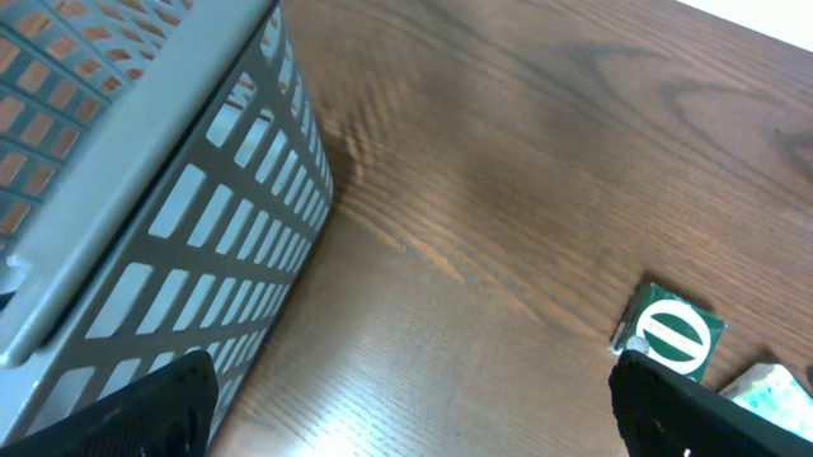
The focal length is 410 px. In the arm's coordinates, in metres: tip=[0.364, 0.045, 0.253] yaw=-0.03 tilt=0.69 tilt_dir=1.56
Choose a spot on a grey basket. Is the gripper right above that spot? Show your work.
Grey basket: at (154, 191)
Going straight down, the gripper lands at: (414, 341)
Offset right in the image ≈ -0.072 m
Offset up in the image ≈ 0.048 m
Image right, in the arm's axes = (cos(yaw), sin(yaw)) = (cos(-0.03), sin(-0.03)) = (1.000, -0.030)
Image up, in the arm's axes = (-sin(yaw), cos(yaw)) = (0.030, 1.000)
Move = offset right × image right + offset up × image up = -0.072 × (1.000, -0.030) + 0.048 × (0.030, 1.000) = (-0.071, 0.050) m
New position = tip + move = (0.364, 0.045) + (-0.071, 0.050) = (0.293, 0.095) m
Length of the move = √((-0.071)² + 0.050²) = 0.087 m
Lined up (within 0.02 m)? 0.087 ≥ 0.02, so no
